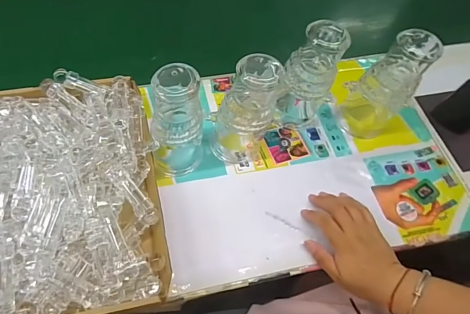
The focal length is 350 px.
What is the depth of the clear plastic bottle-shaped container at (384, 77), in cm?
50.4
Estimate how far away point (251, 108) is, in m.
0.440
